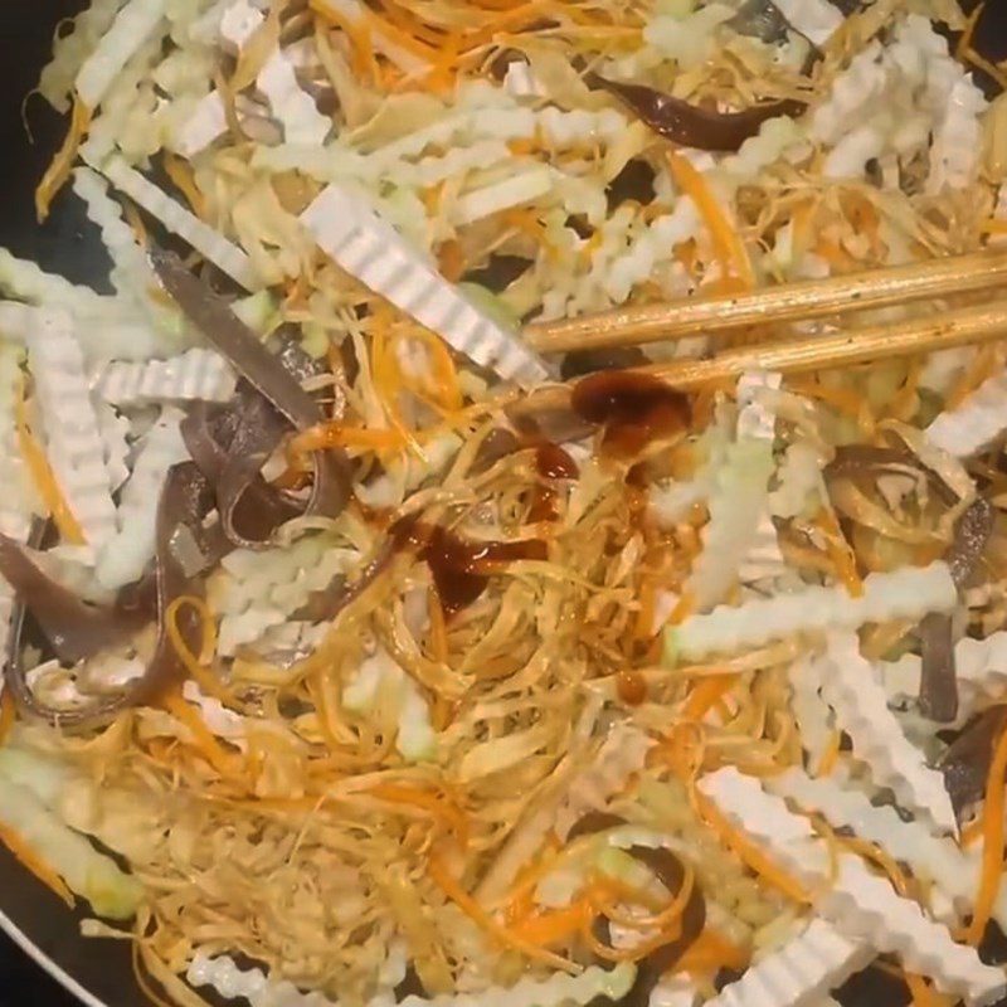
Q1. Checking: how far is pixel (943,309) from my camera right now? Measure in cm. Tell me briefly.
A1. Around 45.0 centimetres.

Q2. Estimate depth: the shredded carrot at (44,476). Measure in cm. Tell me briefly.
A2. 46.1 centimetres, roughly.

Q3. How much distance separates the camera from the crinkle-cut vegetable slice at (816,612)? Measure in cm. Tell me briefly.
A3. Approximately 43.9 centimetres.

Q4. What's the distance to pixel (671,587) from the camera position? Measure in cm. Tell me briefly.
A4. About 44.8 centimetres.

Q5. In three-dimensional space, how far apart are the shredded carrot at (44,476) and the crinkle-cut vegetable slice at (816,612)? Measure in cm. Tell me briefly.
A5. The distance is about 16.4 centimetres.

Q6. Depth of pixel (32,501) from the viewer? Measure in cm. Tell me briefly.
A6. Approximately 46.2 centimetres.

Q7. How far apart, point to point, are pixel (671,587) and pixel (943,309)? Measure in cm. Tell me briefly.
A7. Roughly 8.0 centimetres in a straight line.

Q8. Can you tell how far pixel (657,281) is from the camera? Measure in cm. Tell me briefly.
A8. Pixel (657,281) sits about 45.6 centimetres away.

